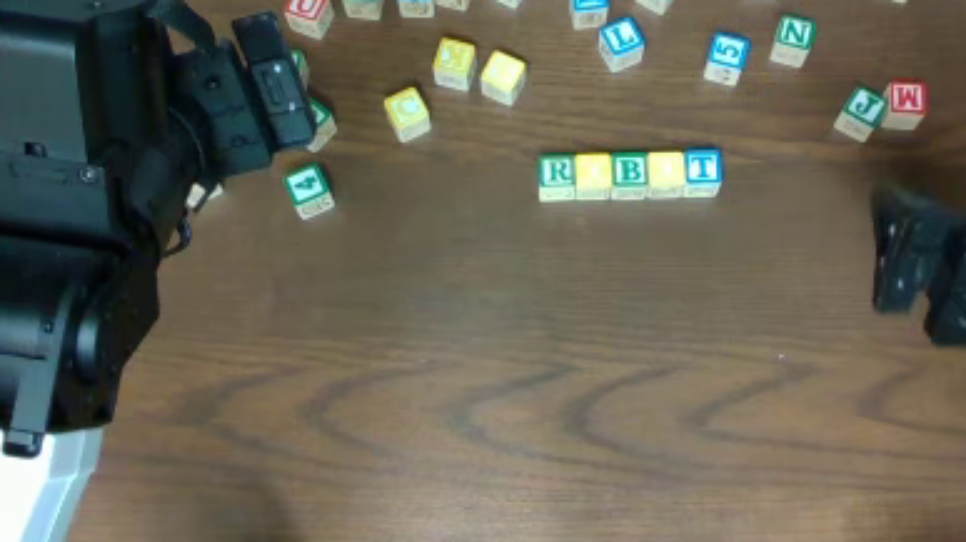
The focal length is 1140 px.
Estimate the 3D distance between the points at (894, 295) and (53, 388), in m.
0.415
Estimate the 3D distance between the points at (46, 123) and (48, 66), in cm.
2.3
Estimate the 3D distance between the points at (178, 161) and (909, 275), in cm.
36.3
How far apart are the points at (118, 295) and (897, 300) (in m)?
0.393
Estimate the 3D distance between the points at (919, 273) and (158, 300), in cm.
37.3
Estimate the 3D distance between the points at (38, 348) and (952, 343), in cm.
43.4
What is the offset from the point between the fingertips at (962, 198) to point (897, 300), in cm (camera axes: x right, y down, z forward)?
-5.6, 5.6, -5.6
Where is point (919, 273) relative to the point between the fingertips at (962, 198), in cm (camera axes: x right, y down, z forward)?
-4.9, 4.0, -7.3
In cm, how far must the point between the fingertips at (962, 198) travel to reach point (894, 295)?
9.8
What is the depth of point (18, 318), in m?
0.382
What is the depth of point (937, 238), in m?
0.575
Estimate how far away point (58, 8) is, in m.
0.405
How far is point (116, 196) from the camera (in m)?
0.426
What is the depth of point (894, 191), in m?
0.623
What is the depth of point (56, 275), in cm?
38.7
